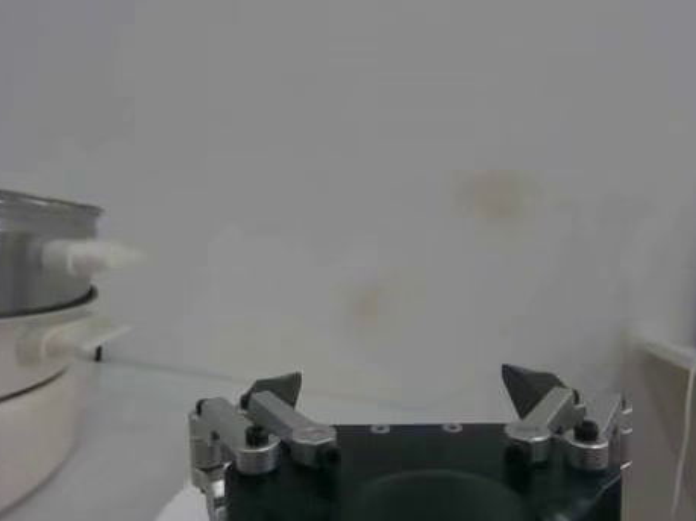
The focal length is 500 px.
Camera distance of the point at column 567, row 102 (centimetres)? ~67.6 centimeters
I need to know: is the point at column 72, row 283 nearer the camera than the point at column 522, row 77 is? Yes
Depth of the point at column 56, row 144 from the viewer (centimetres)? ~69.9 centimeters
